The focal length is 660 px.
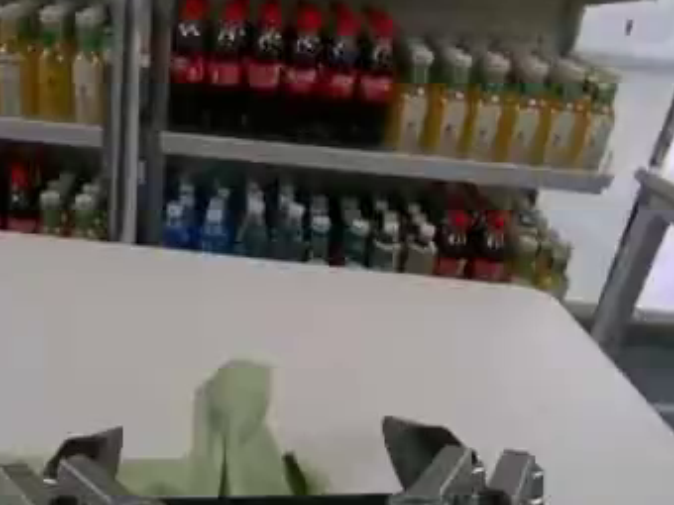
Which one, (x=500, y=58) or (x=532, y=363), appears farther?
(x=500, y=58)

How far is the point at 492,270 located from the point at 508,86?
1.202ft

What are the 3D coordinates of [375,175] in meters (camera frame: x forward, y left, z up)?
(1.576, -0.083, 0.177)

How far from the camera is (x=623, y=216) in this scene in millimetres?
2048

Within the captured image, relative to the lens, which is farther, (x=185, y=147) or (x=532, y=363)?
(x=185, y=147)

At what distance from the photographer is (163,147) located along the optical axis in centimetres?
123.7

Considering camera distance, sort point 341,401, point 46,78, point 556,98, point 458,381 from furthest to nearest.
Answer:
point 556,98, point 46,78, point 458,381, point 341,401

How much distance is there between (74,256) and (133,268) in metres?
0.055

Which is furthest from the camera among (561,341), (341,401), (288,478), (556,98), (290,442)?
(556,98)

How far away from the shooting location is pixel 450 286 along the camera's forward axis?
2.023 feet

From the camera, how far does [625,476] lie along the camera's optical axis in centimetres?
39.8

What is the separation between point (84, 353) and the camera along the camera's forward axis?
16.29 inches

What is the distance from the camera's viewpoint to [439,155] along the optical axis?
1346mm

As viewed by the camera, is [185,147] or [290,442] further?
[185,147]

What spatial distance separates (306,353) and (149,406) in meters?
0.127

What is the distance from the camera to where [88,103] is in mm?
1221

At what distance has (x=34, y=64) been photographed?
1.207 m

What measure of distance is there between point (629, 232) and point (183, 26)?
91.5 centimetres

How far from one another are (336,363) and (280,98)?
908mm

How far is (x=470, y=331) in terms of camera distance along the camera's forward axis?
0.541 m

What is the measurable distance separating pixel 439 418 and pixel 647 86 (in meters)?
1.782

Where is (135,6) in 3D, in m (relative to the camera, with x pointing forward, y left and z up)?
(1.075, 0.333, 0.404)

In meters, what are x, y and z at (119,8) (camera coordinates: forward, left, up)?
(1.072, 0.360, 0.402)
